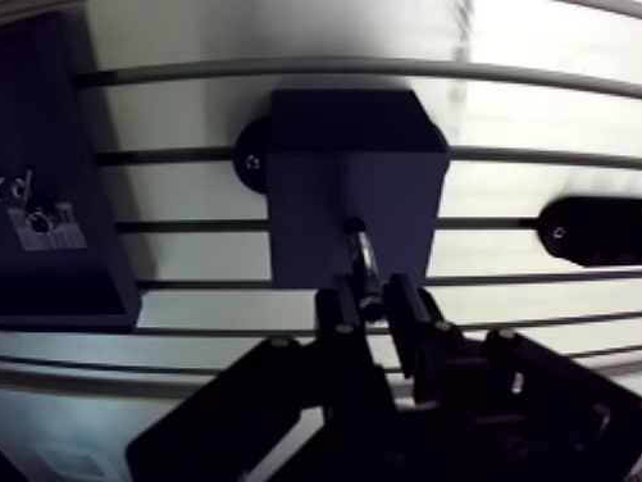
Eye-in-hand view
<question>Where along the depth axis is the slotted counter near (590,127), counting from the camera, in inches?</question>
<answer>10.3</answer>
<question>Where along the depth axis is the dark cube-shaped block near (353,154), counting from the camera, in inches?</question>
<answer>7.6</answer>
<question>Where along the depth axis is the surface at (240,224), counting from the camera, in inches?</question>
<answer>12.0</answer>
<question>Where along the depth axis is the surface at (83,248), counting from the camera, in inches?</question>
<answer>11.7</answer>
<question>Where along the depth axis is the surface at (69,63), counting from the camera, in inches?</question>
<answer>8.7</answer>
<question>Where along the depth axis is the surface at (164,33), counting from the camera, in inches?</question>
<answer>8.7</answer>
